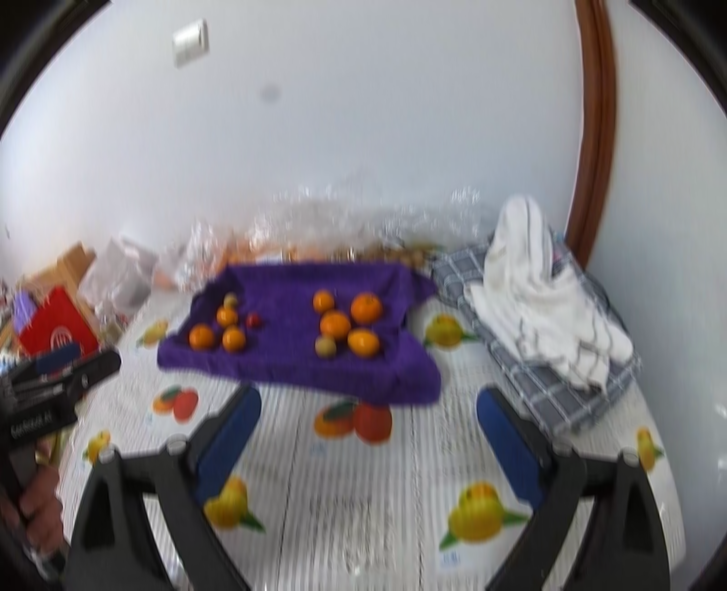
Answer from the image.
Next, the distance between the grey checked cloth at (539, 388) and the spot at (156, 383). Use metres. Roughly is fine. roughly 0.51m
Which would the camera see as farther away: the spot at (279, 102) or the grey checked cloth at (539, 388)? the spot at (279, 102)
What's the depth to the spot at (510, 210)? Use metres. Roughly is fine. roughly 0.34m
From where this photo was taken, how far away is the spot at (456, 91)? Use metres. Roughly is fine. roughly 0.36m
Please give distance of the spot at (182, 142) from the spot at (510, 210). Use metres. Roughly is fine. roughly 0.64m
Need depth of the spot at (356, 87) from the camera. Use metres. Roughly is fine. roughly 0.37m
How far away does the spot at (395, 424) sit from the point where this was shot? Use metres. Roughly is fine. roughly 0.28m
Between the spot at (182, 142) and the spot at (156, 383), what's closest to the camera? the spot at (156, 383)
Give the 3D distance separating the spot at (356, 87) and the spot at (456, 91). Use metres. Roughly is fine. roughly 0.18m
